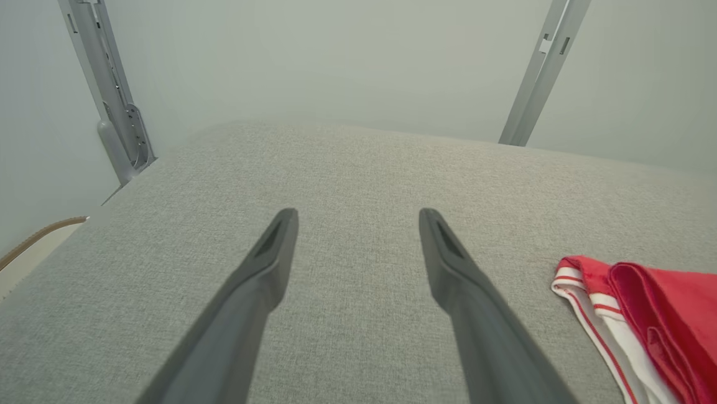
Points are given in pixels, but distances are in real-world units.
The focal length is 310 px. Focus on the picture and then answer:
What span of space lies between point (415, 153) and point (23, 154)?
0.651m

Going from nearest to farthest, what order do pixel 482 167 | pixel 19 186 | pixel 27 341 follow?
pixel 27 341, pixel 482 167, pixel 19 186

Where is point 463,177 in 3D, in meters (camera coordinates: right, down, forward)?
(0.124, -0.029, 0.360)

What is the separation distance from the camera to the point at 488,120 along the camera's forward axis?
750 millimetres

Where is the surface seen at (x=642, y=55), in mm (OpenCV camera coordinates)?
(614, -316, 639)

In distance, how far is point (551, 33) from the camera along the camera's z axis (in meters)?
0.631

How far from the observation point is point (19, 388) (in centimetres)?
15.8

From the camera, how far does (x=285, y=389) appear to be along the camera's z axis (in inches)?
6.90

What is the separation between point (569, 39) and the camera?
24.95 inches

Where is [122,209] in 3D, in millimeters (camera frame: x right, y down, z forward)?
(-236, 7, 290)

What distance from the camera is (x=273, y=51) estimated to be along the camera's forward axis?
684 mm

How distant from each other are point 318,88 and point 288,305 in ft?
2.046

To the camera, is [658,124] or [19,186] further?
[658,124]

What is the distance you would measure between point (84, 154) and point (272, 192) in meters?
0.584

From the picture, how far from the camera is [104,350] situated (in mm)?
180

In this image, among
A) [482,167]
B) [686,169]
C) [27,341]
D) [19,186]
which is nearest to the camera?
[27,341]

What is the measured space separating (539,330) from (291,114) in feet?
2.314

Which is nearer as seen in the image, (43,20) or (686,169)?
(43,20)

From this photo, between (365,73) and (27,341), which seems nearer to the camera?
(27,341)

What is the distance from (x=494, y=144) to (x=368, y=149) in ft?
0.687

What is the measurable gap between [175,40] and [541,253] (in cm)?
83.2

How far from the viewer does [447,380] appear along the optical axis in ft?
0.615

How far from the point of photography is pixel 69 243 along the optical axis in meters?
0.255
